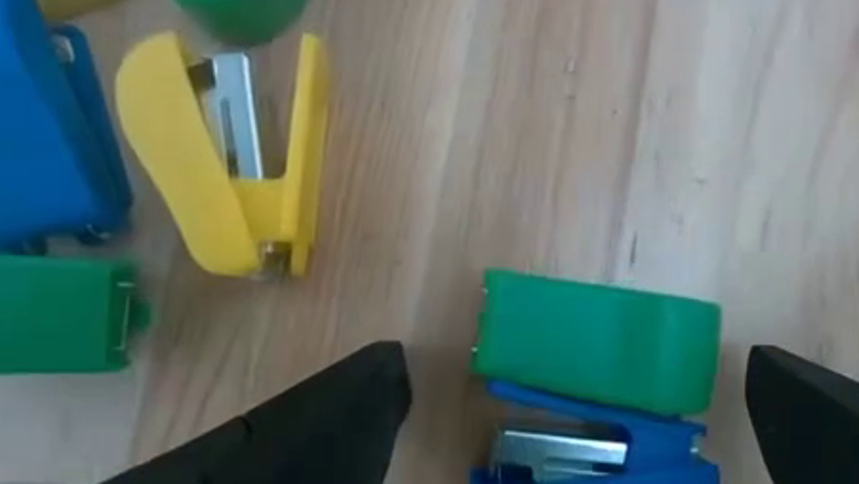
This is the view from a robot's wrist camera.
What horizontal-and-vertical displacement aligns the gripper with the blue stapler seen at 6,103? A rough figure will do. 7 centimetres to the left and 5 centimetres up.
